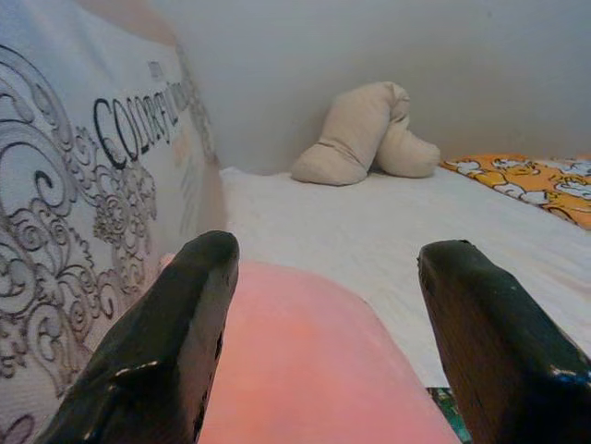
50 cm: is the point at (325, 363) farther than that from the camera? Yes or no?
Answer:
no
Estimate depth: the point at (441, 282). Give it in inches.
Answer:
Somewhere near 3.5 in.
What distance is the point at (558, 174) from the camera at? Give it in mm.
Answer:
About 1281 mm.
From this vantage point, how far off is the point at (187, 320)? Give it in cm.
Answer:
It's about 6.4 cm away.
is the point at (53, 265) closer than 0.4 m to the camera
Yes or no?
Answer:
yes
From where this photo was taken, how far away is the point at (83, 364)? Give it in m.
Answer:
Its depth is about 0.193 m.
